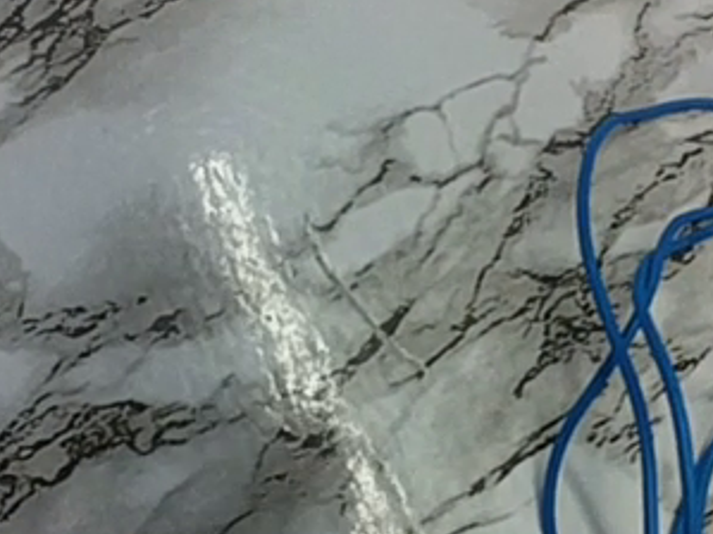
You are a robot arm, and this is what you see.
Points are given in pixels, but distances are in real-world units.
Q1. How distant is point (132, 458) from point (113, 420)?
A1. Somewhere around 6 millimeters.

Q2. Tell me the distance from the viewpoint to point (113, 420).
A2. Point (113, 420) sits about 116 millimeters away.

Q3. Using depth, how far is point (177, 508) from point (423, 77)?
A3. That's roughly 80 millimeters.

